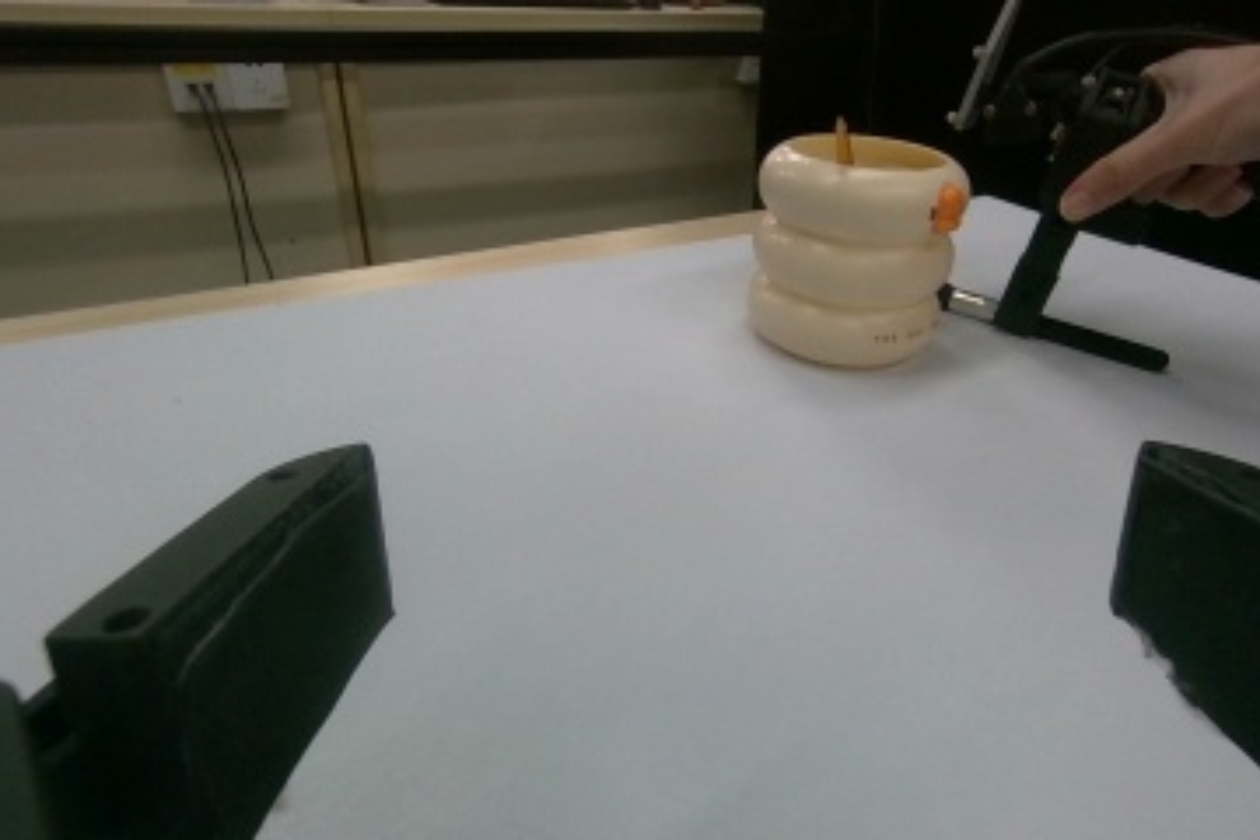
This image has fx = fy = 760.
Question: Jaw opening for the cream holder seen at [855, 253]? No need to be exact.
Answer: about 10cm

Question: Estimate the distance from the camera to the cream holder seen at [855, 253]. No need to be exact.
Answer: about 35cm

